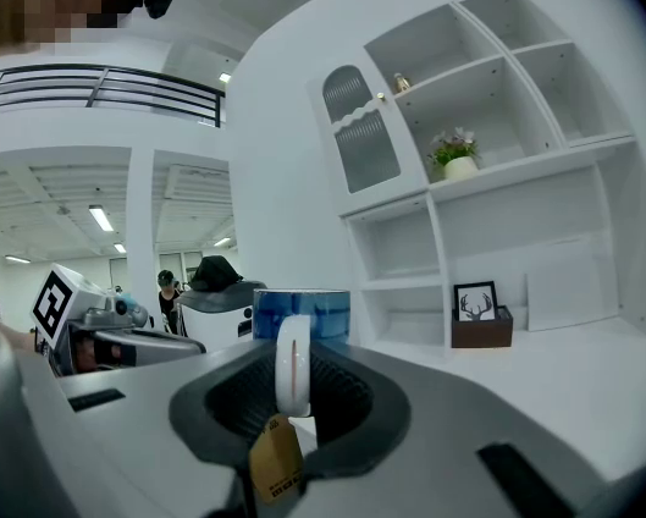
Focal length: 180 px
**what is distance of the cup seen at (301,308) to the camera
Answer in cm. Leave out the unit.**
12

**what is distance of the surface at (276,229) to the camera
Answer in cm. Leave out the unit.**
128

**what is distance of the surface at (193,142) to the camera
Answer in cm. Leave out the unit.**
142

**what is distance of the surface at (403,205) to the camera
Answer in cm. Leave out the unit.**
55

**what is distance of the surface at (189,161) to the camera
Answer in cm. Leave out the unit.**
151

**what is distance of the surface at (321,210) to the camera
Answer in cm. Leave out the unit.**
102

